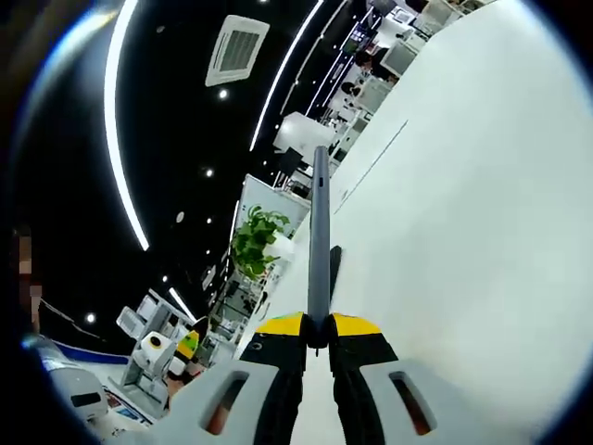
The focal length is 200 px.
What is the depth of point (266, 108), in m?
3.89
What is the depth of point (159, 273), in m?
3.14
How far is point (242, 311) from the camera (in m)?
5.02
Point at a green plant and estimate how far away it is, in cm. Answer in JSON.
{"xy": [254, 235], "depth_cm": 79.3}
